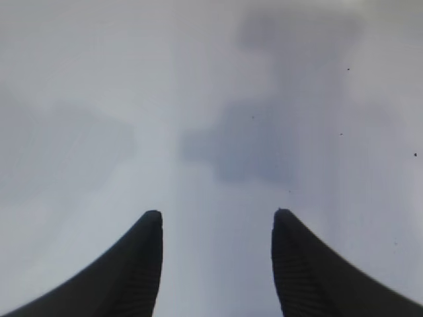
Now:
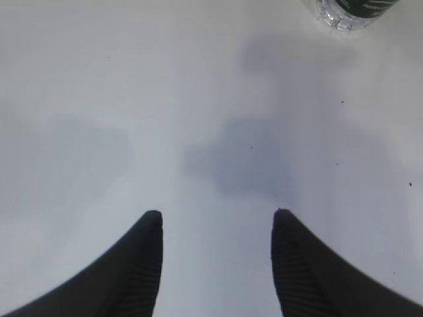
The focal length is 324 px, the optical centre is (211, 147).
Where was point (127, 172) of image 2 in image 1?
[125, 141]
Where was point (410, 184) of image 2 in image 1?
[415, 155]
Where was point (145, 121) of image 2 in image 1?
[142, 89]
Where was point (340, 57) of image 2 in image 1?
[347, 21]
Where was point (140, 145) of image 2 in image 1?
[138, 114]
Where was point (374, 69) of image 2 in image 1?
[382, 34]
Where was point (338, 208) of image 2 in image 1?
[341, 178]
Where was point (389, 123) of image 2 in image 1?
[396, 91]
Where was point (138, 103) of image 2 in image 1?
[135, 70]
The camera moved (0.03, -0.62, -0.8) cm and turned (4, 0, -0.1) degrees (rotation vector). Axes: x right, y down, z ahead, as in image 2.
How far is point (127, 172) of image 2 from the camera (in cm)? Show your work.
In image 1: (125, 141)
Lens distortion: small
Corrected for the turn = (125, 141) rotated by (-4, 0, 0.1) degrees = (125, 163)
Shift in y = 163 − 172 = -9 px, too small to triangulate
Estimated depth ≈ 25.7 cm
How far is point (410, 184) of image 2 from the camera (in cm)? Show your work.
In image 1: (415, 155)
Lens distortion: small
Corrected for the turn = (415, 155) rotated by (-4, 0, 0.1) degrees = (416, 178)
Shift in x = 416 − 410 = 6 px, too small to triangulate
Estimated depth ≈ 29.1 cm
